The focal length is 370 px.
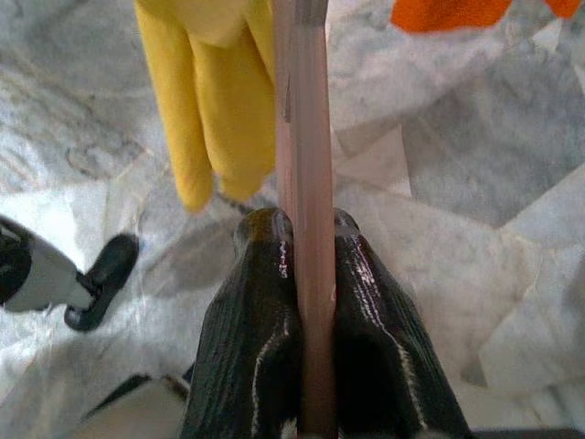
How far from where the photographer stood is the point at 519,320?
2.452 ft

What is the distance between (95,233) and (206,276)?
24.5cm

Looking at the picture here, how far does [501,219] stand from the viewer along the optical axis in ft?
2.599

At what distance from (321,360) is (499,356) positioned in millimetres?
822

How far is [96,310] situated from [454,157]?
788mm

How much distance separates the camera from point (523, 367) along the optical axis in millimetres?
728

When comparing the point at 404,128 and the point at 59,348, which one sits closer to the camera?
the point at 59,348

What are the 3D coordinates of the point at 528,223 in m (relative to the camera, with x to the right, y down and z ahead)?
(0.507, 0.016, 0.793)

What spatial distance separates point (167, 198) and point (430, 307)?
57.3cm

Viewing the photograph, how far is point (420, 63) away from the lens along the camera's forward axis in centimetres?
87.4

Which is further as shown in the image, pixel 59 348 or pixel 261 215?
pixel 59 348

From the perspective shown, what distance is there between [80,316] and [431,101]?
0.850m

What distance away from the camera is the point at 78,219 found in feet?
2.466

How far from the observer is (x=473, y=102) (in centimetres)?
85.7

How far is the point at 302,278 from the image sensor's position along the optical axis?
6.3 cm

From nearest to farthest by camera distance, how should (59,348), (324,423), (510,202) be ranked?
1. (324,423)
2. (59,348)
3. (510,202)

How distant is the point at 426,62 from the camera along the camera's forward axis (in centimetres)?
87.6

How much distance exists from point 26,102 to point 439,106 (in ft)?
3.048

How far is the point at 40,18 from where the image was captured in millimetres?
886

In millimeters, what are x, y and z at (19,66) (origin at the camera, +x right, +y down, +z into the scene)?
(-623, -343, 850)

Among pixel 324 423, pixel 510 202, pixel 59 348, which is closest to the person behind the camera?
pixel 324 423

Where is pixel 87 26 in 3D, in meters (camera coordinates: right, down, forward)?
(-0.488, -0.451, 0.882)

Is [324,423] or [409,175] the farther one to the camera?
[409,175]
